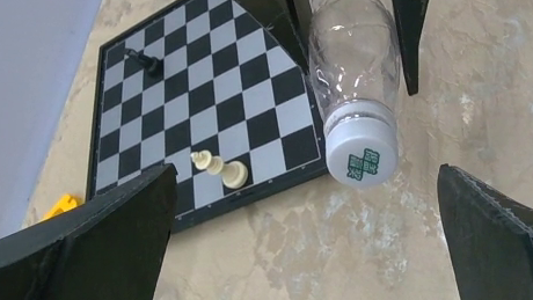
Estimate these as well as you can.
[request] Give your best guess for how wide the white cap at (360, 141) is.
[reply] About 2.9 cm
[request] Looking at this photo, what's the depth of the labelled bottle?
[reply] About 20.8 cm
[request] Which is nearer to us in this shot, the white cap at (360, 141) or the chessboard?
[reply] The white cap
